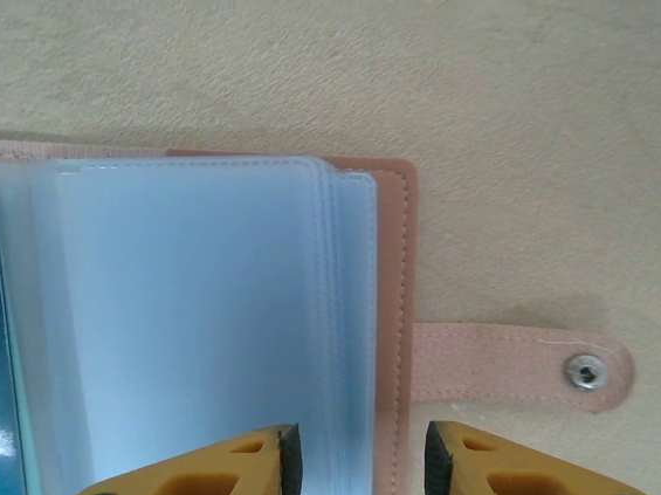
To aim the TCP right at the card holder near (193, 295), is that up or down in the image?
Up.
How far left or right should I steer the arm to line up with the card holder near (193, 295)?
Left 3.7 centimeters.
Measured only along the gripper's pointing direction, how far away from the fingertips is the card holder near (193, 295)?
1.9 centimeters.
